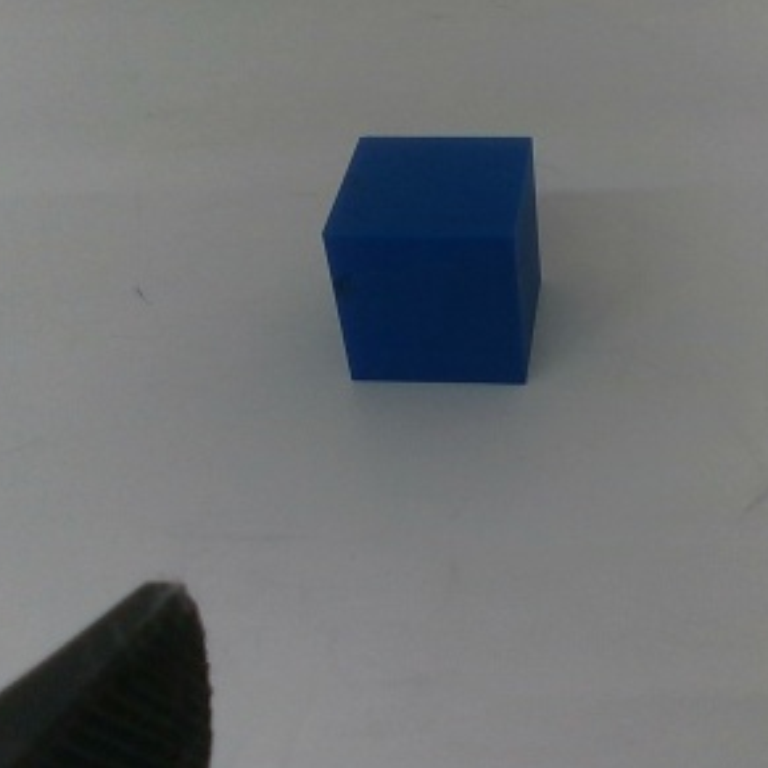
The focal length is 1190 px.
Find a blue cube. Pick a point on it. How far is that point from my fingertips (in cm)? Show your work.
Where the fingertips would meet: at (562, 673), depth: about 11.9 cm
Blue cube: at (431, 259), depth: about 31.1 cm
Ahead = object depth - fingertip depth = 31.1 - 11.9 = 19.2 cm
Right of the fingertips: about -2.2 cm
Down from the fingertips: about -5.6 cm
Distance = sqrt(ahead^2 + right^2 + down^2) = sqrt(19.2^2 + (-2.2)^2 + (-5.6)^2) = 20.1 cm
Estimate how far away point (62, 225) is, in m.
0.417
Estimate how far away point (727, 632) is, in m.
0.264
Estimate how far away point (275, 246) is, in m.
0.399
